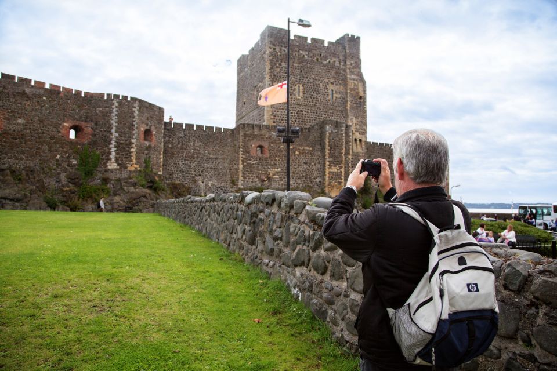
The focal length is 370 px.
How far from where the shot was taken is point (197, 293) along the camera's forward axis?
15.7ft

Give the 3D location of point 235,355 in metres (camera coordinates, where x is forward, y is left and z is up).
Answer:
(3.31, 0.38, -1.50)

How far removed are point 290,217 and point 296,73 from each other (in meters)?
30.3

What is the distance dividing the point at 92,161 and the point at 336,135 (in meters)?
18.1

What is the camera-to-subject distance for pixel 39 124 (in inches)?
835

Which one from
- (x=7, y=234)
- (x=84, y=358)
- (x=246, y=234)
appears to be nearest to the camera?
(x=84, y=358)

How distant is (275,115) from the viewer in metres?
31.5

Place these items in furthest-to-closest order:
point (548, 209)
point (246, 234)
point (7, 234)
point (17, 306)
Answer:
point (548, 209), point (7, 234), point (246, 234), point (17, 306)

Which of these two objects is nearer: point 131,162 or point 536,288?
point 536,288

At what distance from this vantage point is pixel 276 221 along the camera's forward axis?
17.0 feet

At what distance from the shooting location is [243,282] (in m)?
5.38

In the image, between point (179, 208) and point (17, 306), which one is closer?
point (17, 306)

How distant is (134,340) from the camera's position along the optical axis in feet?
11.2

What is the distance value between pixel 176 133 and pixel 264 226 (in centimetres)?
2264

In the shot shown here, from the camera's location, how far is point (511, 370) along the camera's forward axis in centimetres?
231

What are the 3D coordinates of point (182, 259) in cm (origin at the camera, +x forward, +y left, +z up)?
(657, 169, -130)

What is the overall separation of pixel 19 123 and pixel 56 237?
16307 millimetres

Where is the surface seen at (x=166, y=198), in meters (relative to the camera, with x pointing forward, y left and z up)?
(24.69, 7.39, -0.86)

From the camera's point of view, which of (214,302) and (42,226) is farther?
(42,226)

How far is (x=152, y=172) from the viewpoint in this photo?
24.5m

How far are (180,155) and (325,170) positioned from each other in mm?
11552

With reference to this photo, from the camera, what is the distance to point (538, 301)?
7.18ft

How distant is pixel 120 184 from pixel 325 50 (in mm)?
21864
